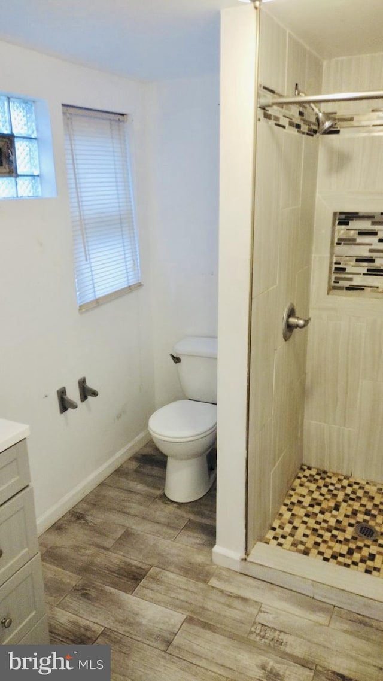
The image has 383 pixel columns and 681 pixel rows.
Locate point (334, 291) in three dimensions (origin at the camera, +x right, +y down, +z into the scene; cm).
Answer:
(73, -25, 268)

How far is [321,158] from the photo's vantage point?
252cm

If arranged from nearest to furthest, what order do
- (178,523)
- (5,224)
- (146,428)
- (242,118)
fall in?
(242,118) < (5,224) < (178,523) < (146,428)

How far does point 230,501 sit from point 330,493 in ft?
2.50

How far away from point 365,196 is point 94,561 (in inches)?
81.5

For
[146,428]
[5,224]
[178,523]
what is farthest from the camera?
[146,428]

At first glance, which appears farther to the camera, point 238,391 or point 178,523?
point 178,523

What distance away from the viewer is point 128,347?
302 cm

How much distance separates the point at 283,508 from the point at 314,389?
65 cm

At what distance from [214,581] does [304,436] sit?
101 centimetres

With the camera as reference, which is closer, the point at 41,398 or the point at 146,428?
the point at 41,398

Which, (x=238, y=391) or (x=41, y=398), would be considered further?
(x=41, y=398)

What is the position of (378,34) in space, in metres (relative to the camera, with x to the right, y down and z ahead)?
(0.71, -1.16, 2.00)

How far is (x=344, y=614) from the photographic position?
2006 millimetres

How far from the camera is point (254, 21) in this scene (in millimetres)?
1677

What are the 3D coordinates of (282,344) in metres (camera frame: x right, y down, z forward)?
(0.40, 0.02, 2.32)

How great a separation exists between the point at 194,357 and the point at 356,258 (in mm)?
983

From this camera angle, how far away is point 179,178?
2.91 m

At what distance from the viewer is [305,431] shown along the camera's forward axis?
9.50 ft

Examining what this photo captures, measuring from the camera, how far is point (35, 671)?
161 centimetres

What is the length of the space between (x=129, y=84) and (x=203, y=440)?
6.12ft

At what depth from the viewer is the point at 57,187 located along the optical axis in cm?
234

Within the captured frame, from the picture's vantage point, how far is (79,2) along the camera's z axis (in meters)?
1.61
